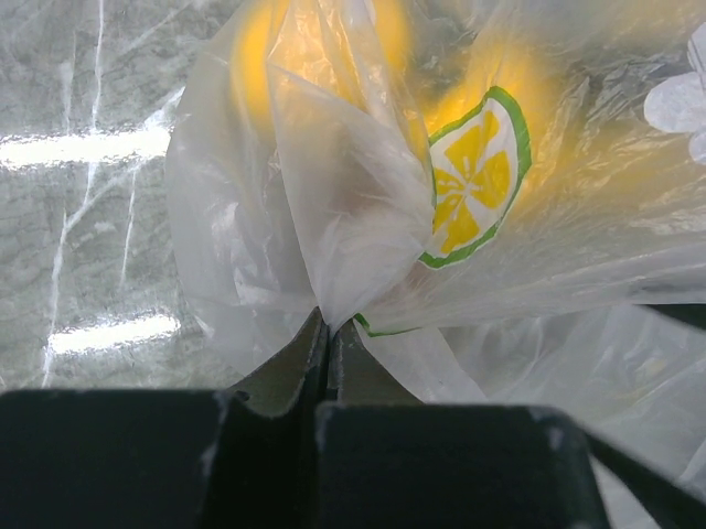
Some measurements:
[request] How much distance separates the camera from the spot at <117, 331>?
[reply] Maybe 8.8 in.
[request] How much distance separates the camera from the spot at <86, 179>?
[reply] Maybe 8.2 in.
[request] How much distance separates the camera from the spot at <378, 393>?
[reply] Maybe 3.2 in.
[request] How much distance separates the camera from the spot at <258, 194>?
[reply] Maybe 8.6 in.
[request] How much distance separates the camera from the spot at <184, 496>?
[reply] Maybe 1.2 in.
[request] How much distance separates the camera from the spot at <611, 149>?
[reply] Maybe 9.9 in.
